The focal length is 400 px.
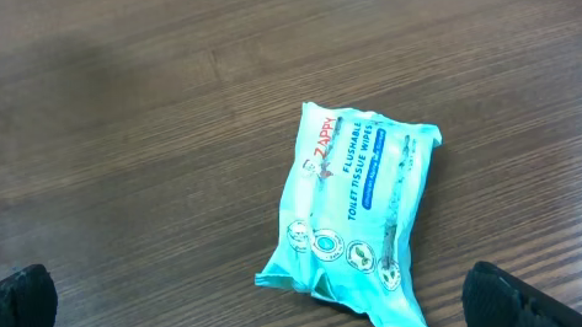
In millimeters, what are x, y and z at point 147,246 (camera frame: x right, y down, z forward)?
(-80, 46, 218)

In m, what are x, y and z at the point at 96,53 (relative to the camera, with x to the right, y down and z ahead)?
(-0.170, -0.096, 0.333)

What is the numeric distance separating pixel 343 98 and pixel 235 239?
0.12m

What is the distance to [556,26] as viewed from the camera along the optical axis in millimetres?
315

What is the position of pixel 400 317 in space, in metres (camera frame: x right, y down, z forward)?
(0.048, 0.068, 0.183)

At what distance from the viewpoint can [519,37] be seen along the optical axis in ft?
1.02

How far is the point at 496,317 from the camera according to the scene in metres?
0.08

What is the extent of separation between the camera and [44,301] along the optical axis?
86 mm

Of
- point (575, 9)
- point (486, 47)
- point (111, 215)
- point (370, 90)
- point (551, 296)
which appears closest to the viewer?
point (551, 296)

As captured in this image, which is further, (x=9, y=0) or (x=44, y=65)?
(x=9, y=0)

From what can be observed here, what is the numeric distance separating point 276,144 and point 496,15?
218mm

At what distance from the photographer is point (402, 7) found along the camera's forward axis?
0.34m

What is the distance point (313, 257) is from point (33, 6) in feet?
1.32

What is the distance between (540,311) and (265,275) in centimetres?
13.3

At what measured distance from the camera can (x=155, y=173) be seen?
248 mm

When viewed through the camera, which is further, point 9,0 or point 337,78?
point 9,0

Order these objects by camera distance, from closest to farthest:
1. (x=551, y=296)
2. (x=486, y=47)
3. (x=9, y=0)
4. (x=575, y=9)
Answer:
(x=551, y=296), (x=486, y=47), (x=575, y=9), (x=9, y=0)

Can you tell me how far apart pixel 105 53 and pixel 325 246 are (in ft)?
0.87

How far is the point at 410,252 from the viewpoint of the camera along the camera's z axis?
0.19 m

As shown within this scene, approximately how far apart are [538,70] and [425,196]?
140mm

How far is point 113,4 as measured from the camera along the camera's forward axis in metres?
0.38

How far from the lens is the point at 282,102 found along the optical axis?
0.28 m

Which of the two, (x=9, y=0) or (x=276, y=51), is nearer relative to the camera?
(x=276, y=51)
